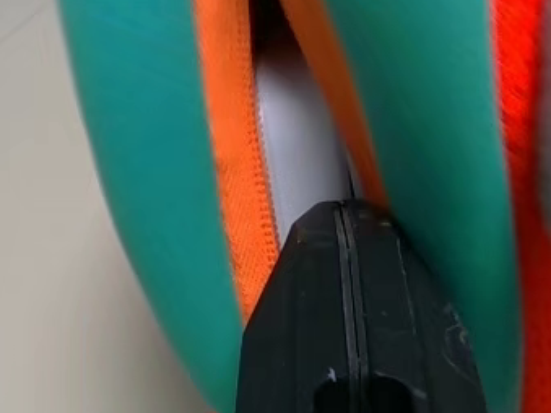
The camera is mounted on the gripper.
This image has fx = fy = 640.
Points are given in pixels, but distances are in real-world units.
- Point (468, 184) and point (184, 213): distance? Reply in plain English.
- A string stretched from point (468, 184) to point (184, 213) would measure 2.1 in.
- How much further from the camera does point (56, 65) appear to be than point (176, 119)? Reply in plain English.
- The distance from the camera to point (56, 65) minus the distance to point (176, 119) comes out to 13.5 in.
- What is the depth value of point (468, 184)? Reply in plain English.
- Point (468, 184) is at a depth of 4.2 in.
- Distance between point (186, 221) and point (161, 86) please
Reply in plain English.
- The distance from point (186, 221) to point (161, 86) is 1.0 in.
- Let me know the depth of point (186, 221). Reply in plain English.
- Looking through the camera, point (186, 221) is about 4.9 in away.
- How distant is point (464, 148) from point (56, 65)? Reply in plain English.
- The straight-line distance between point (56, 65) and point (464, 148) is 16.4 in.
